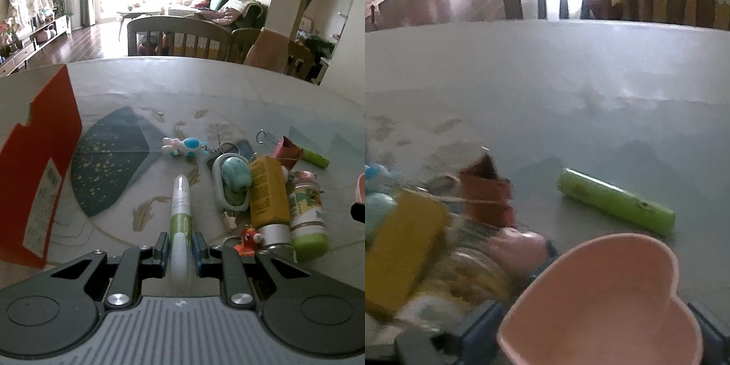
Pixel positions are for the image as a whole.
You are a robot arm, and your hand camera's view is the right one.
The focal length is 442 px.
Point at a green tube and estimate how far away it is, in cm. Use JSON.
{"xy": [617, 200], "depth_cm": 27.4}
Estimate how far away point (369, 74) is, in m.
0.46
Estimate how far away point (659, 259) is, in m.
0.14
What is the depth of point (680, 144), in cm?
33.3
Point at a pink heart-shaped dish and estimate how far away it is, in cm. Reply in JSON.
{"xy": [605, 324], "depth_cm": 13.2}
